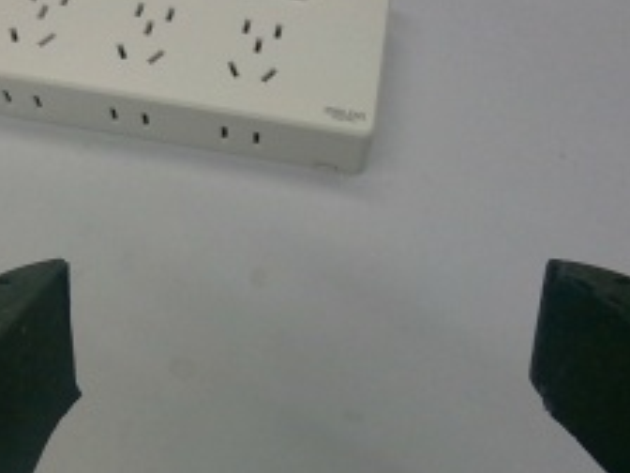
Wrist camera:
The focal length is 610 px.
1. Give me the range from the camera to point [142, 350]. A rough figure will do.
201 millimetres
2. Distance of point [577, 212] relative to point [465, 102]? A rough figure will do.
64 millimetres
3. Guess how far point [577, 212] is from the lens. A rough figure will do.
248 millimetres
4. What's the length of the vector from point [142, 350] to point [392, 150]? A rough figure will do.
126 millimetres
5. How far is point [575, 195] away from point [496, 130]? A rough figure will do.
40 millimetres
6. From the camera, how far is point [575, 195]? A rough figure will do.
252 millimetres
